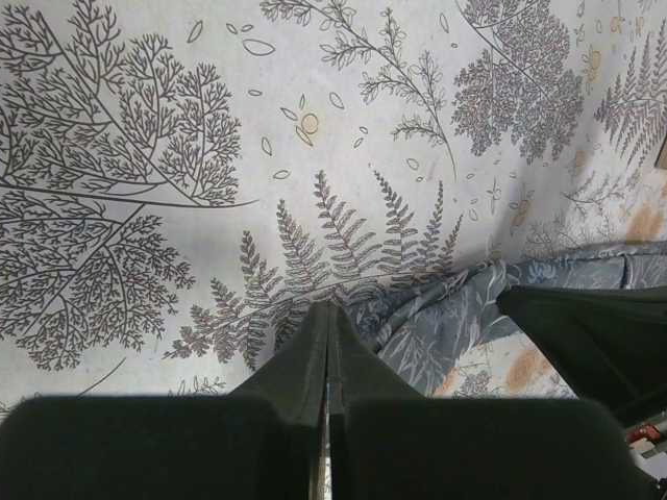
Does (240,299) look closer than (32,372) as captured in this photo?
No

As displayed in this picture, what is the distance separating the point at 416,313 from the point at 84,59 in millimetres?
174

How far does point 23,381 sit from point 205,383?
6.1 cm

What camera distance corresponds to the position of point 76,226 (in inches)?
5.18

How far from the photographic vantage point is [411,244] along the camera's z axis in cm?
22.1

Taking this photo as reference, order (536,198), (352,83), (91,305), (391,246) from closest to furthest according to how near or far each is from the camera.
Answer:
(91,305) → (352,83) → (391,246) → (536,198)

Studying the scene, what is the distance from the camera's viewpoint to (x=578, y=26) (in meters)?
0.244

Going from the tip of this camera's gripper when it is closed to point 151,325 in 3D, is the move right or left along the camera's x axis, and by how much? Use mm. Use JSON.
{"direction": "left", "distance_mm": 62}

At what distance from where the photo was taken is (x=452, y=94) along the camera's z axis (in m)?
0.204

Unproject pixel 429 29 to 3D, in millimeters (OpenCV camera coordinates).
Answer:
(40, -91, 184)

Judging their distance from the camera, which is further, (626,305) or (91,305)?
(626,305)

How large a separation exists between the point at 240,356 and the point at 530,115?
19.8cm

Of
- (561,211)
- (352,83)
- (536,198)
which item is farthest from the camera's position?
(561,211)

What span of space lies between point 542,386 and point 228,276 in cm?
32.5

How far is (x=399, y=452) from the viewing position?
0.032 meters

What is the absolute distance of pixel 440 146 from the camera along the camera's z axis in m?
0.211

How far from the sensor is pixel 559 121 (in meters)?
0.262

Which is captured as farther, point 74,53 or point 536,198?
point 536,198

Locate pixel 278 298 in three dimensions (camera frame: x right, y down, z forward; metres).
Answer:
(-0.022, 0.020, 0.184)

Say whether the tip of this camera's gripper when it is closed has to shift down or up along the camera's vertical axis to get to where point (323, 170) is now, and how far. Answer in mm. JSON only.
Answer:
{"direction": "up", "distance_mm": 52}

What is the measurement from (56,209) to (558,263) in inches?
11.86

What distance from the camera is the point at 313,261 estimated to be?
0.618 feet

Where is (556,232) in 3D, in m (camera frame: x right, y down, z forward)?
(0.153, -0.012, 0.306)

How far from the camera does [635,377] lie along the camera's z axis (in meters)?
0.223

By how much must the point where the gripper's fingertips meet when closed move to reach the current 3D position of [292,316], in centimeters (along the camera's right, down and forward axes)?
(-1.7, 0.8, 4.2)

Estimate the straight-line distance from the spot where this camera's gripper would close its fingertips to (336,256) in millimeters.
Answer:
49

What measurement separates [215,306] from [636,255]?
38.1 centimetres
